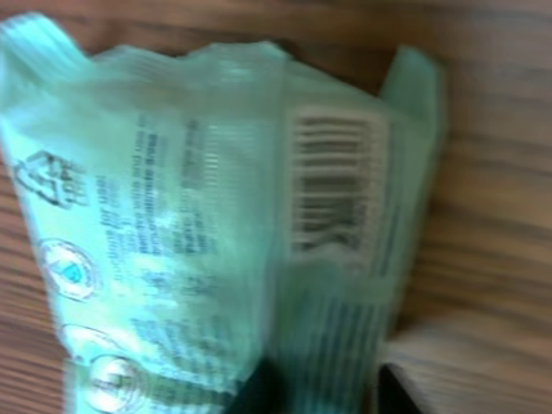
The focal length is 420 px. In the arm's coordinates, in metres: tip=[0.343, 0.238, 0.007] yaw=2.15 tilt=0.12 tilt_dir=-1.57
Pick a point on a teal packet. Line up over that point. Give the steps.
Teal packet: at (219, 174)
Where the gripper would land: (336, 382)
Error right in the image ≈ -0.025 m
Error up in the image ≈ 0.046 m
Image right, in the arm's axes = (cos(yaw), sin(yaw)) = (cos(2.15), sin(2.15)) = (-0.547, 0.837)
Image up, in the arm's axes = (-sin(yaw), cos(yaw)) = (-0.837, -0.547)
Move = error right · image right + error up · image up = -0.025 · (-0.547, 0.837) + 0.046 · (-0.837, -0.547) = (-0.025, -0.046) m
Goal = tip + move = (0.343, 0.238) + (-0.025, -0.046) = (0.318, 0.192) m
Distance to move = √((-0.025)² + (-0.046)²) = 0.052 m
Already lined up (within 0.02 m)? 0.052 ≥ 0.02, so no
